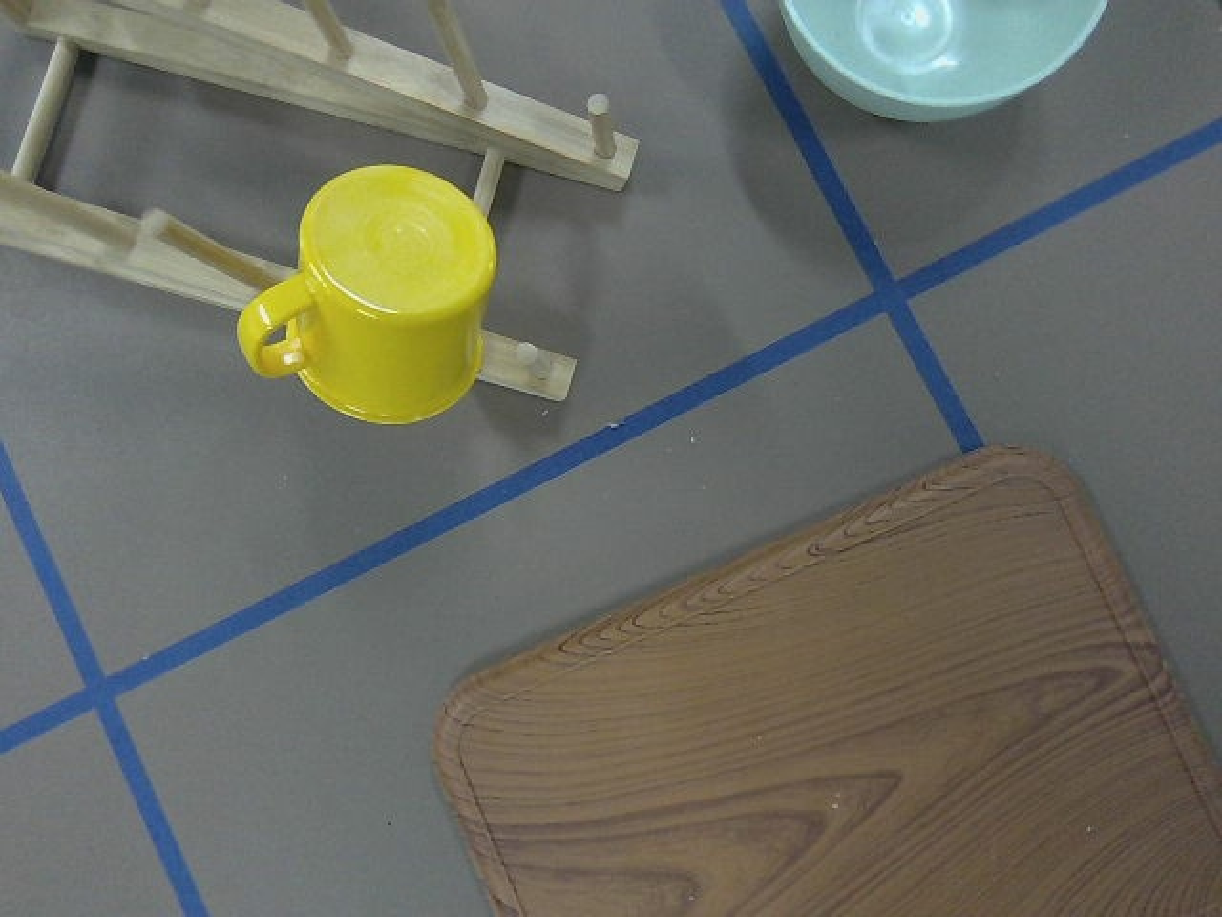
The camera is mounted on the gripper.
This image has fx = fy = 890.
Question: Jaw opening for the yellow cup?
a. 10.6 centimeters
b. 6.8 centimeters
Answer: b. 6.8 centimeters

Question: Give the depth of the yellow cup relative to the camera.
a. 10.4 centimeters
b. 17.4 centimeters
c. 48.2 centimeters
d. 29.0 centimeters
Answer: d. 29.0 centimeters

